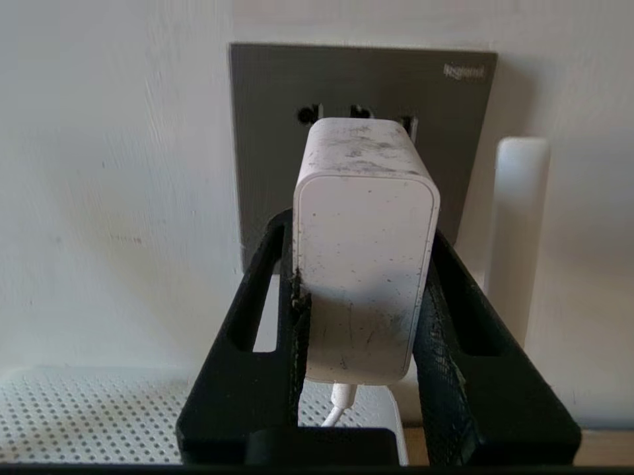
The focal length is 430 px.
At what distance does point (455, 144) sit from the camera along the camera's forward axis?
0.162m

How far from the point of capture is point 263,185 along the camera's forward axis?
16.7 centimetres

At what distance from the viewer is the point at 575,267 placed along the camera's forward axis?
0.204 meters

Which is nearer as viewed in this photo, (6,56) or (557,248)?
(6,56)

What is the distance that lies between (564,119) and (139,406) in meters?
0.222

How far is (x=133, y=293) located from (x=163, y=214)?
4.5cm

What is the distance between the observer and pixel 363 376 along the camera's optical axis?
0.110 meters

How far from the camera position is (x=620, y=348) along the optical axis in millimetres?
229

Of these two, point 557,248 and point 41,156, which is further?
point 557,248

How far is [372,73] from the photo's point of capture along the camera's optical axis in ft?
0.484

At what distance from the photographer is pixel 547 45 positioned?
156 millimetres

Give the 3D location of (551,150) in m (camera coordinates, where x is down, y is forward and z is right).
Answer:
(-0.036, 0.176, 0.096)

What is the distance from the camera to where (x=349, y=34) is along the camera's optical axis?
0.150 metres

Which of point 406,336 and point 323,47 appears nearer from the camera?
point 406,336

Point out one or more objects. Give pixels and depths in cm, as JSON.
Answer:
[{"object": "adapter", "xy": [366, 264], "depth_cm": 9.4}, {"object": "wall socket", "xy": [261, 132], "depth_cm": 15.6}, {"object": "router", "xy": [90, 416], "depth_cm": 19.3}]

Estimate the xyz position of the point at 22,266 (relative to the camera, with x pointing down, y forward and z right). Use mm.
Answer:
(13, 188, -130)

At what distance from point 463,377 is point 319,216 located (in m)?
0.041

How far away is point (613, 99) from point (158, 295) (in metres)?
0.207
